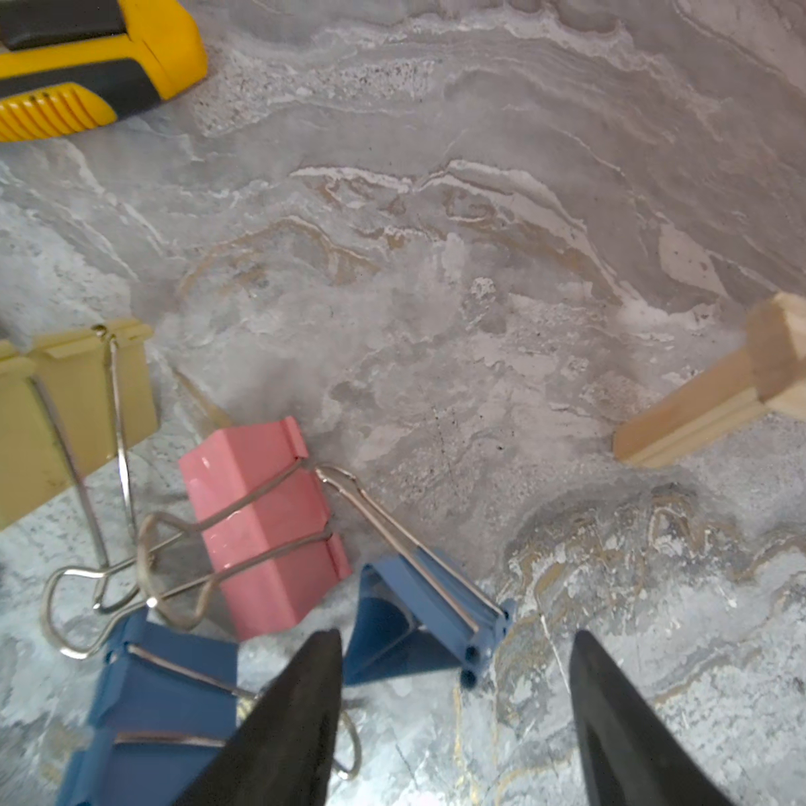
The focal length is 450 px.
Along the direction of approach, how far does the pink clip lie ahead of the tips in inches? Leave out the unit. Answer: 0.8
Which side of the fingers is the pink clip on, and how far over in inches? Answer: left: 1.9
